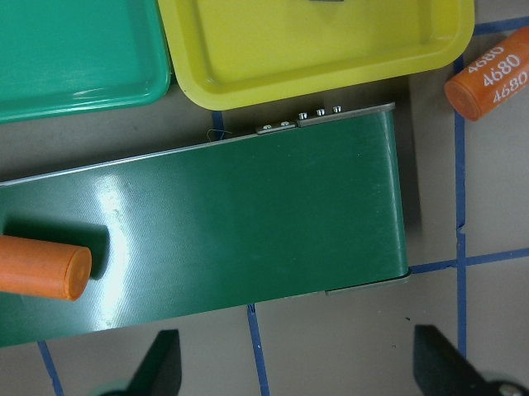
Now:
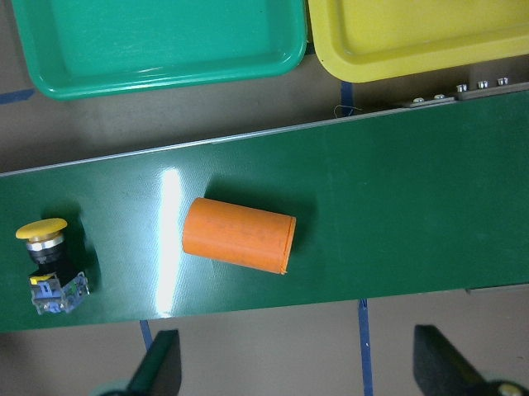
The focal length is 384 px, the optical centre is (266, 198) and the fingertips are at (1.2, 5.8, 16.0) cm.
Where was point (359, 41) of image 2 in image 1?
[222, 71]
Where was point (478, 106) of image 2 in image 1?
[313, 132]
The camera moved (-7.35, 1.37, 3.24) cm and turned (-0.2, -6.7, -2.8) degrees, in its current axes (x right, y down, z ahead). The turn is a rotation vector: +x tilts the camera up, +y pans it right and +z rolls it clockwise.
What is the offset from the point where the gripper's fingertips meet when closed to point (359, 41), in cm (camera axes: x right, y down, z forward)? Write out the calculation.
In image 1: (222, 71)
Lens distortion: small
Corrected for the turn = (222, 71) rotated by (0.2, 6.7, 2.8) degrees = (273, 69)
Parallax in x = 273 - 359 = -86 px
Pixels from centre = 273 - 266 = 7 px
Depth = (focal length × move right - pixels from centre × move ahead) / parallax = (384 × (-7.35) - 7 × 3.24) / (-86) = (-2822.4 - 22.68) / (-86) = -2845.08 / (-86) = 33.1 cm
Right of the camera = (x - centre x) × depth / focal length = (359 - 266) × 33.1 / 384 = 8.0 cm
Down from the camera = (y - centre y) × depth / focal length = (41 - 198) × 33.1 / 384 = -13.5 cm
Offset = (right, down, depth) - fingertips = (8.0, -13.5, 33.1) - (1.2, 5.8, 16.0) = (6.8, -19.3, 17.1) cm
Between the fingers? no
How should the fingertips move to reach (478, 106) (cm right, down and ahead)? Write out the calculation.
In image 1: (313, 132)
Lens distortion: small
Corrected for the turn = (313, 132) rotated by (0.2, 6.7, 2.8) degrees = (363, 133)
Parallax in x = 363 - 478 = -115 px
Pixels from centre = 363 - 266 = 97 px
Depth = (focal length × move right - pixels from centre × move ahead) / parallax = (384 × (-7.35) - 97 × 3.24) / (-115) = (-2822.4 - 314.28) / (-115) = -3136.68 / (-115) = 27.3 cm
Right of the camera = (x - centre x) × depth / focal length = (478 - 266) × 27.3 / 384 = 15.1 cm
Down from the camera = (y - centre y) × depth / focal length = (106 - 198) × 27.3 / 384 = -6.5 cm
Offset = (right, down, depth) - fingertips = (15.1, -6.5, 27.3) - (1.2, 5.8, 16.0) = (13.9, -12.3, 11.3) cm
Between the fingers? no
